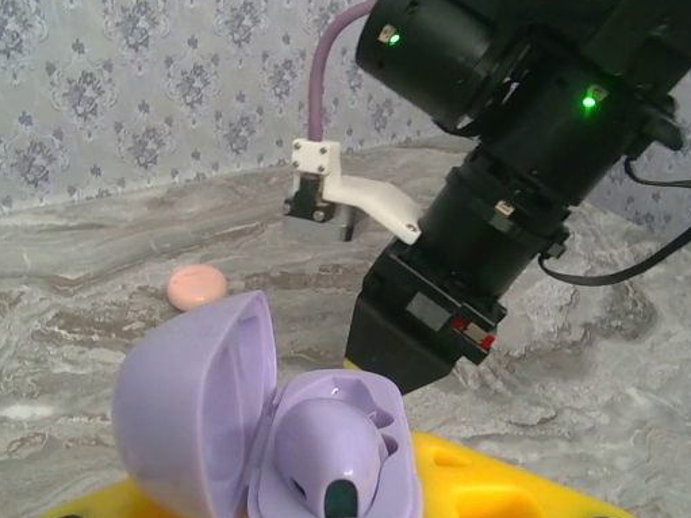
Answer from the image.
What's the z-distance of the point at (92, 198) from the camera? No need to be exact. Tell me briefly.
The point at (92, 198) sits 0.57 m from the camera.
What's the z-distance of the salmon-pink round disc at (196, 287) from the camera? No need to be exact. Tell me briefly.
The salmon-pink round disc at (196, 287) sits 0.42 m from the camera.
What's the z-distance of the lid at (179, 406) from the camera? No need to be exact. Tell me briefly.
The lid at (179, 406) sits 0.05 m from the camera.
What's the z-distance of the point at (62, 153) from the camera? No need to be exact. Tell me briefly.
The point at (62, 153) sits 0.53 m from the camera.
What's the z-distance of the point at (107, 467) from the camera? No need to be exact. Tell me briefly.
The point at (107, 467) sits 0.30 m from the camera.
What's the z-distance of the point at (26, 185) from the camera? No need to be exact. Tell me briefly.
The point at (26, 185) sits 0.52 m from the camera.
